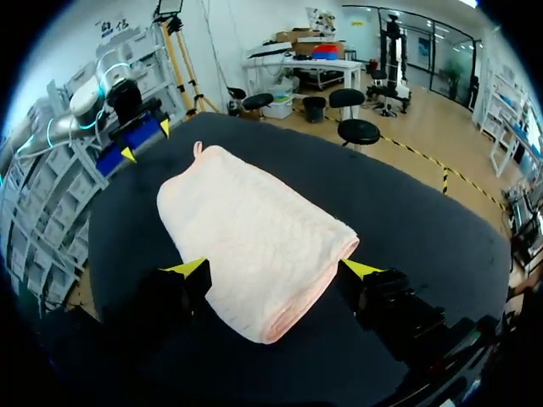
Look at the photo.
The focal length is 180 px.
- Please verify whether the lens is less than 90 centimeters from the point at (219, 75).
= No.
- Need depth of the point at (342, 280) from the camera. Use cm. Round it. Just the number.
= 9
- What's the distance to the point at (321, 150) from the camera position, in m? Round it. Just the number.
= 0.36
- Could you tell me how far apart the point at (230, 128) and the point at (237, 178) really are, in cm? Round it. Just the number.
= 28
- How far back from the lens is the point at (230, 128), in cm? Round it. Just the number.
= 51
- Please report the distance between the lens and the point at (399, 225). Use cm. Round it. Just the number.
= 22
